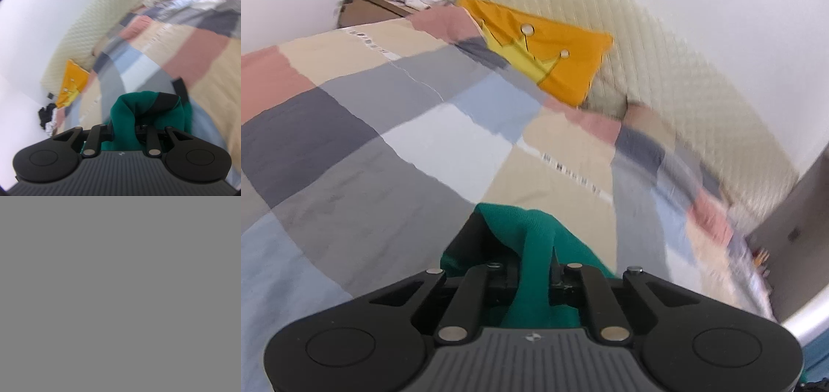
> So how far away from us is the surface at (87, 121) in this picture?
607mm
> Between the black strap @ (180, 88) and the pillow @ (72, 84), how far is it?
1058mm
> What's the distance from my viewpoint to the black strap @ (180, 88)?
259mm
